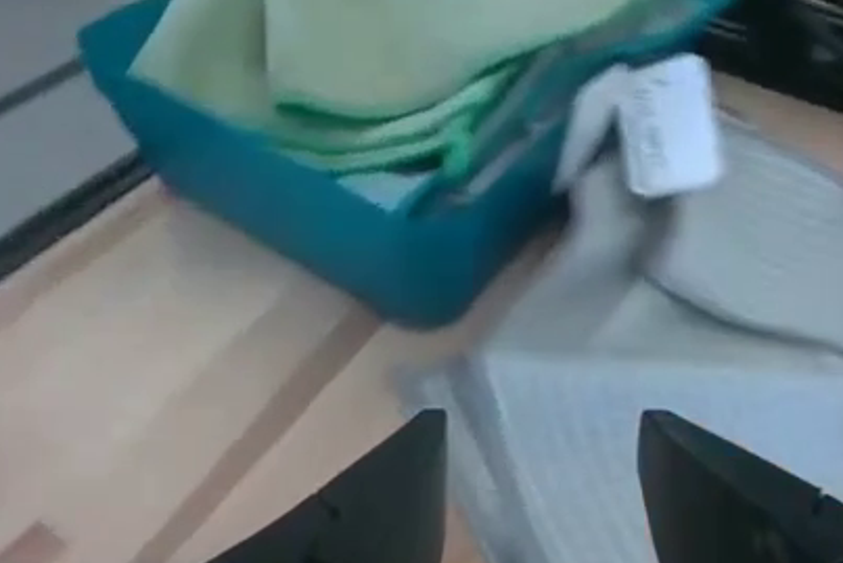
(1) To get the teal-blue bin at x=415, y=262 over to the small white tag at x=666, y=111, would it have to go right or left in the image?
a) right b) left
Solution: a)
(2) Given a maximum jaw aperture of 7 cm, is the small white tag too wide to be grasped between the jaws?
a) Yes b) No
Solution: b)
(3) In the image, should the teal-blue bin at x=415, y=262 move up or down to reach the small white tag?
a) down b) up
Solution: b)
